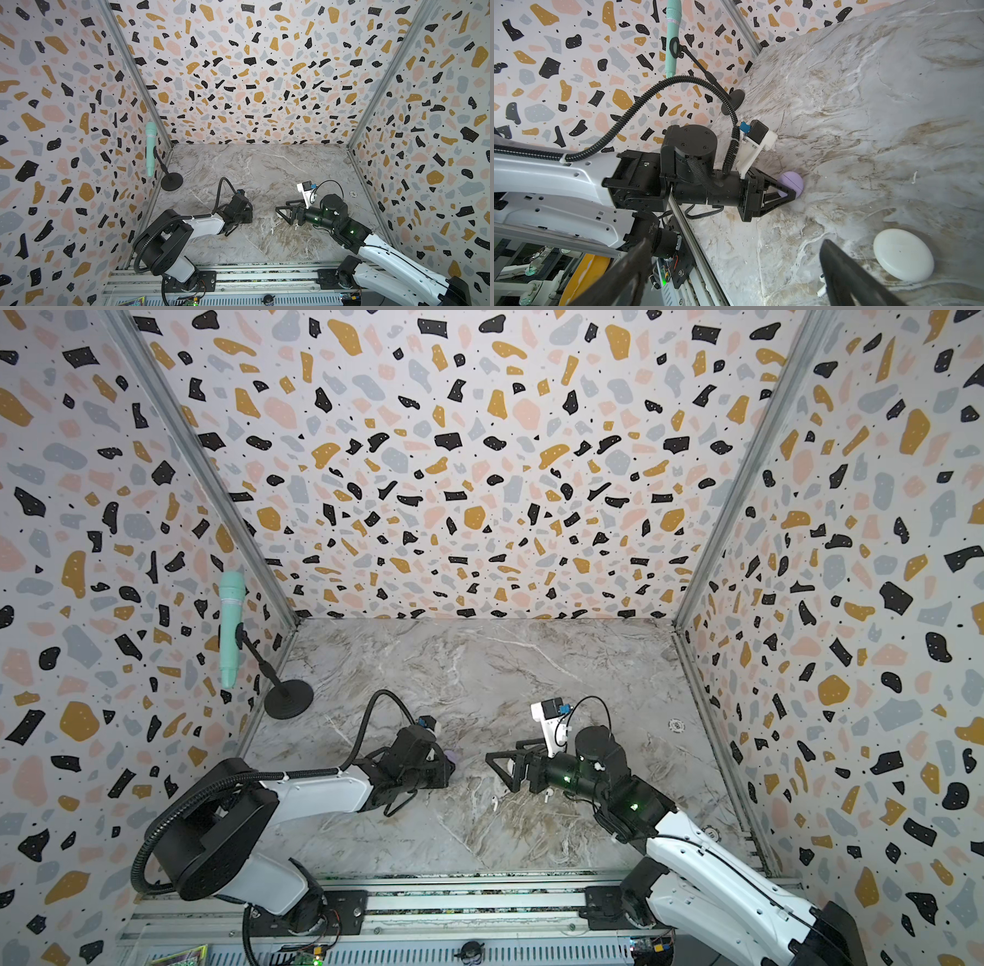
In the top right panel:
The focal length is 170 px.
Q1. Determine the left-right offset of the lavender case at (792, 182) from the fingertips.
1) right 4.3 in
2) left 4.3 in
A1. 1

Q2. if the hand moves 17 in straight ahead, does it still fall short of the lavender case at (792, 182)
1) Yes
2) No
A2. 2

